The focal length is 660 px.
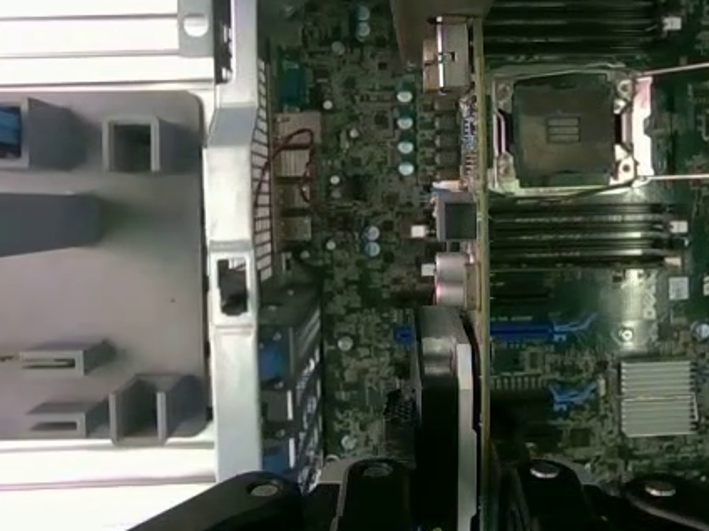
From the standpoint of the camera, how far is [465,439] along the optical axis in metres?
0.134

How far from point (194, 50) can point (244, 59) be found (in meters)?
0.019

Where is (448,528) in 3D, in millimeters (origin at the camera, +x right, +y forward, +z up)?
(19, 135, -53)

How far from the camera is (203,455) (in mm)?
420

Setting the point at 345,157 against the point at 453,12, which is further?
the point at 345,157

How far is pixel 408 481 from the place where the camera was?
107mm

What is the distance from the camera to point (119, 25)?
40.0 cm

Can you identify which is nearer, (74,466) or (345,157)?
(345,157)

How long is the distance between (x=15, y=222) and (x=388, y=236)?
0.187 metres

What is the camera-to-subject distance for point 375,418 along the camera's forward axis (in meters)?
0.392

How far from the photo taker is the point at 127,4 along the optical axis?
398 millimetres

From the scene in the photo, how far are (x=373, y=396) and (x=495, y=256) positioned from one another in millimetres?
109

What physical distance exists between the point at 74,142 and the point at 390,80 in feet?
0.629

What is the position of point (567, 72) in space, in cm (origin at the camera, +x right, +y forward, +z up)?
(12.3, 36.4, 11.1)

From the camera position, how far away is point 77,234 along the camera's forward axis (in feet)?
1.266

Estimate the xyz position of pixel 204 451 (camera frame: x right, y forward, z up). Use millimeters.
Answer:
(-90, 420, -113)

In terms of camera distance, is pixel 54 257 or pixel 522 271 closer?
pixel 522 271

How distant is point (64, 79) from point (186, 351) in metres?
0.179

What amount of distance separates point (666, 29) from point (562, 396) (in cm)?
21.7

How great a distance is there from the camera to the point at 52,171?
39.8 cm

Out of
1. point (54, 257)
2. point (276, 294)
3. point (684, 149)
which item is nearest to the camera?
point (276, 294)

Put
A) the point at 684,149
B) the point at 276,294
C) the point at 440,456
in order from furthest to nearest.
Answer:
the point at 684,149 > the point at 276,294 > the point at 440,456

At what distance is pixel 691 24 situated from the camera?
35.7cm
